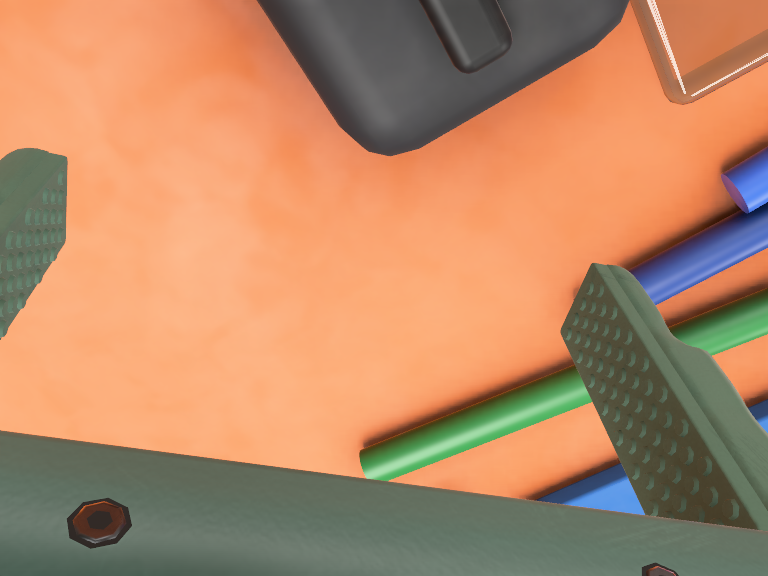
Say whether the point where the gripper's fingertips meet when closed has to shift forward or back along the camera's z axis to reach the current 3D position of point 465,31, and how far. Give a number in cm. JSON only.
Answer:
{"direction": "forward", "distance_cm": 3.6}

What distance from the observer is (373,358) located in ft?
1.010

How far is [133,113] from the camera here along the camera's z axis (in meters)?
0.244

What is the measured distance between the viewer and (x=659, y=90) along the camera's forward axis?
0.828 ft

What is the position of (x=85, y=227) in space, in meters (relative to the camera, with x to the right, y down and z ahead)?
(-0.113, -0.023, 0.266)

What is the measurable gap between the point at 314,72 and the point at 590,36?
0.081m

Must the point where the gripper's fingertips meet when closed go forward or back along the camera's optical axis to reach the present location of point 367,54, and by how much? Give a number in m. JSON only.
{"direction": "forward", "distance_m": 0.047}

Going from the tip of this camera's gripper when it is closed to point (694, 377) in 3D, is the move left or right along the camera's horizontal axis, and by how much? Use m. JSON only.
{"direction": "right", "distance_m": 0.064}

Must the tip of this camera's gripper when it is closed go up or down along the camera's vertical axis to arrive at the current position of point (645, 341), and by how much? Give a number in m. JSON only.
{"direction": "down", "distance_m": 0.018}

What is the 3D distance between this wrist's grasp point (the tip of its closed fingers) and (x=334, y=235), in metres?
0.123

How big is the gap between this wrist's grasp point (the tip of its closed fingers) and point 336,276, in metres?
0.133

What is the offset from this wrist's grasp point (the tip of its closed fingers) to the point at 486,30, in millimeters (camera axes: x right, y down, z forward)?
(37, -61, 36)

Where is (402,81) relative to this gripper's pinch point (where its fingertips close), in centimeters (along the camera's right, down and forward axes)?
(1.5, -5.2, 5.2)

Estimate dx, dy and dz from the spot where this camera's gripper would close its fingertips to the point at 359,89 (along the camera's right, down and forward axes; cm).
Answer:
(0.3, -5.0, 5.4)

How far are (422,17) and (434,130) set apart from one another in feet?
0.116

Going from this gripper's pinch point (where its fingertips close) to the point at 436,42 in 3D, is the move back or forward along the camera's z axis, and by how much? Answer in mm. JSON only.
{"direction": "forward", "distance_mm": 47}

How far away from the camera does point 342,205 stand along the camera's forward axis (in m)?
0.268

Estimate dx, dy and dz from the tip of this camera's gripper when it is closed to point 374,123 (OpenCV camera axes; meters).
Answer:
(0.007, -0.042, 0.060)

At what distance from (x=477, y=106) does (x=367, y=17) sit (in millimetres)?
44

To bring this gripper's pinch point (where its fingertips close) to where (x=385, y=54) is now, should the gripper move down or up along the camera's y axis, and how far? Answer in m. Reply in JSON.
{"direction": "up", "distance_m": 0.058}
